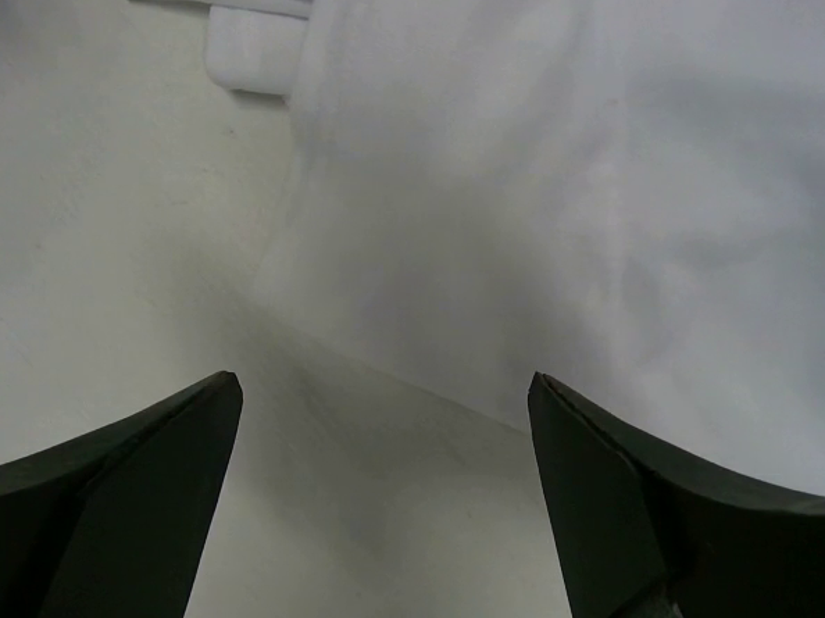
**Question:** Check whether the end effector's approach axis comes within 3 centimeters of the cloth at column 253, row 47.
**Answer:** no

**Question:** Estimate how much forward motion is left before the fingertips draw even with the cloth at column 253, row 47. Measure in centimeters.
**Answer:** 10.9 centimeters

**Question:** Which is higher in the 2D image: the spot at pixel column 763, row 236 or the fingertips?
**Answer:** the spot at pixel column 763, row 236

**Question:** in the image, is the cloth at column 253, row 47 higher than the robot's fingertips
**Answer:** yes

